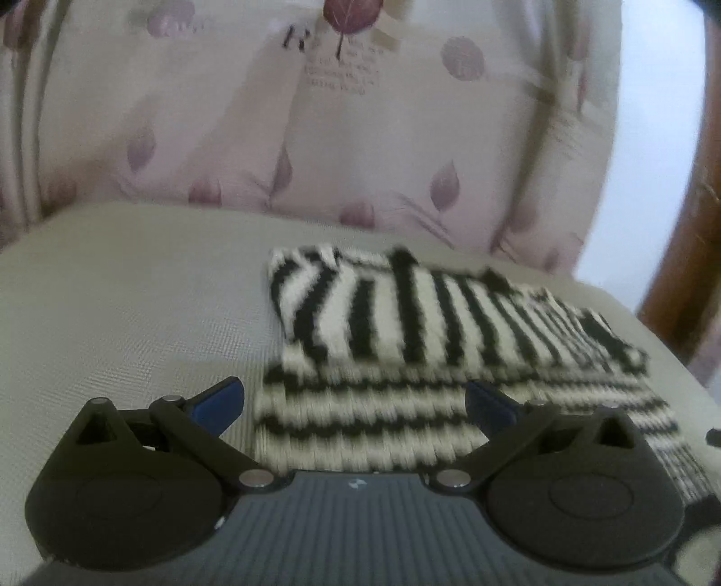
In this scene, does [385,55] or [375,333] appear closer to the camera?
[375,333]

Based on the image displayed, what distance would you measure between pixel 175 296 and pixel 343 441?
200mm

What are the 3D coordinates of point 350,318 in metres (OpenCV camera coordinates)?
(-0.005, 0.014, 0.265)

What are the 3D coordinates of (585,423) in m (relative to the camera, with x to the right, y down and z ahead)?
(0.063, 0.033, 0.072)

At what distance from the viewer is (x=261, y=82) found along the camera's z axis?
1.327 feet

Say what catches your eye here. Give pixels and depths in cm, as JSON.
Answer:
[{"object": "soft leaf-printed cloth curtain", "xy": [360, 134], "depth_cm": 45.3}]

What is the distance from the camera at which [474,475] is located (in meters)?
0.06

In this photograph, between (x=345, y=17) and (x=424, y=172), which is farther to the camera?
(x=424, y=172)

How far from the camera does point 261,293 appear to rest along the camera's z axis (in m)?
0.31

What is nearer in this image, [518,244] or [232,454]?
[232,454]

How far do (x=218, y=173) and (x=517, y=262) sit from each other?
573 millimetres

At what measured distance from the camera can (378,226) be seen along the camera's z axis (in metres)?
0.56

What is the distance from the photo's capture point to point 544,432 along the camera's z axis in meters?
0.07

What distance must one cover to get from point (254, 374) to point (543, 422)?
0.19 m

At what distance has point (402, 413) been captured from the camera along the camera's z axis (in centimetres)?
21.6

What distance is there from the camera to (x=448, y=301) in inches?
12.70

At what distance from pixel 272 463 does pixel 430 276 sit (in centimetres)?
26.0

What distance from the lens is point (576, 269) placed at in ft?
2.19
